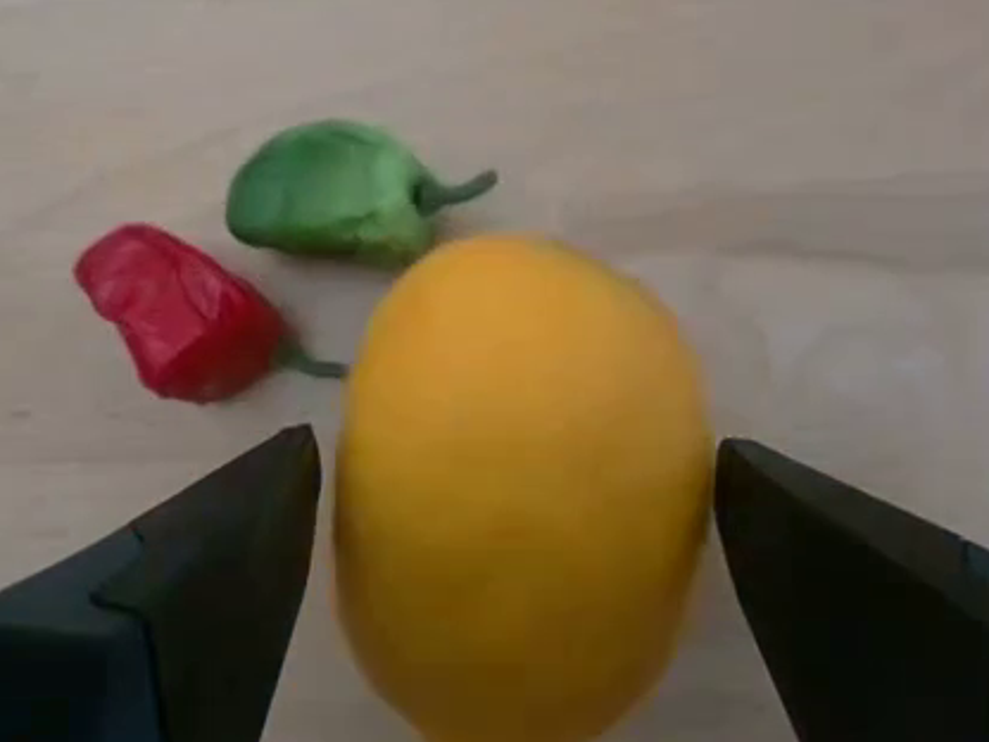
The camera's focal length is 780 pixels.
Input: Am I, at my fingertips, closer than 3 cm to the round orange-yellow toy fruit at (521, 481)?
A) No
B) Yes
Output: B
